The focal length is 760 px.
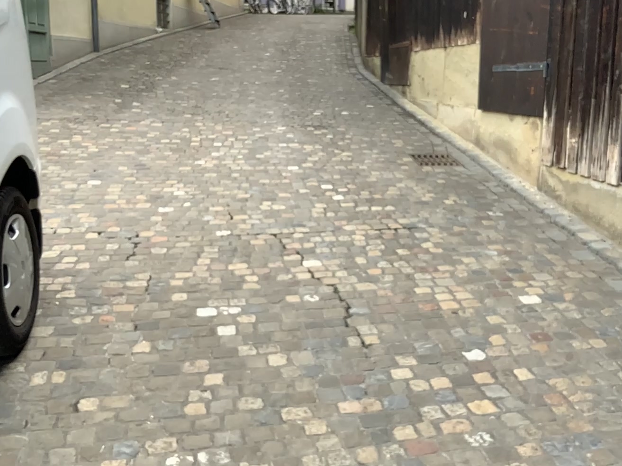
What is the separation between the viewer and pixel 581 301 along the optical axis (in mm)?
3687

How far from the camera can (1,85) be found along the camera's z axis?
2797 millimetres

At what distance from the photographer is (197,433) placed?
261 centimetres

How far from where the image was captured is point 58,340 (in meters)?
3.25

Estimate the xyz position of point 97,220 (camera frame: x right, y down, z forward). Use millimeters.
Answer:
(-1313, -80, 4778)

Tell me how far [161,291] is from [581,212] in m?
2.76

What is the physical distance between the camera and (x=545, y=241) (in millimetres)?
4573

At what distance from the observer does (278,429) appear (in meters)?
2.64

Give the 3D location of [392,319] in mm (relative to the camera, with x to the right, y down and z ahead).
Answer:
(376, 399, 3499)

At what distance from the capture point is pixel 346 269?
409 centimetres

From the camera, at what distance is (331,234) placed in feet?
15.2

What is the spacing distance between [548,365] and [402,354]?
595mm

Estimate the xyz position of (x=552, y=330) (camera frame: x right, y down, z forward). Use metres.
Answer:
(1.09, 0.44, 3.38)

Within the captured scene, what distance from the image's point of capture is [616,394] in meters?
2.84
